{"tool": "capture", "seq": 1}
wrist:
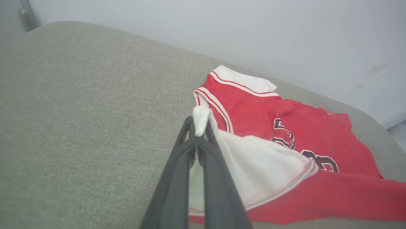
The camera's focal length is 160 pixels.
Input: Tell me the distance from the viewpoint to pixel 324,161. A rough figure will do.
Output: Pixel 324,161 sits about 27cm away.
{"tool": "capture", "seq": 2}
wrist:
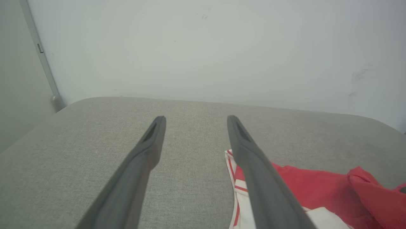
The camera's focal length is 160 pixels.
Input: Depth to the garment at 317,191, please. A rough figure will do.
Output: The garment at 317,191 sits about 23cm away.
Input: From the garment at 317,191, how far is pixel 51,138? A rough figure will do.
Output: Somewhere around 50cm.
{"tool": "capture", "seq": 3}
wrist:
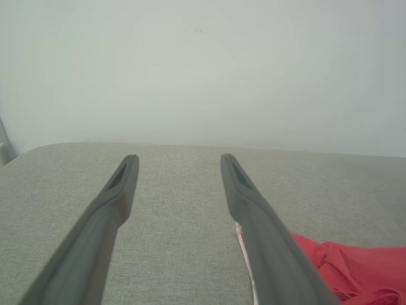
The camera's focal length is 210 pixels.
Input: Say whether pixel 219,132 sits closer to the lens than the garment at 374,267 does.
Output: no
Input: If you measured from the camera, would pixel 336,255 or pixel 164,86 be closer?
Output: It's pixel 336,255.
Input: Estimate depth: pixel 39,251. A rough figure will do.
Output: Depth: 23cm.
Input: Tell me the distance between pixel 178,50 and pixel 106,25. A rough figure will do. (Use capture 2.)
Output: Close to 29cm.
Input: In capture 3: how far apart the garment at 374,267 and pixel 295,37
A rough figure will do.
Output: Looks like 56cm.
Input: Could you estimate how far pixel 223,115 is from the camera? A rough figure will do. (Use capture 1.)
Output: It's 26cm away.
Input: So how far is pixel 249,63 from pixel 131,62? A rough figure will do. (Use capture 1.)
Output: approx 49cm
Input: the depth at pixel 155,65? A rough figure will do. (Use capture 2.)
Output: About 66cm from the camera.
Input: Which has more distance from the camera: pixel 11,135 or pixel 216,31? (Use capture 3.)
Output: I'd go with pixel 11,135.
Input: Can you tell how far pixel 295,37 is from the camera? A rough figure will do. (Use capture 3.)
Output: 57cm from the camera.
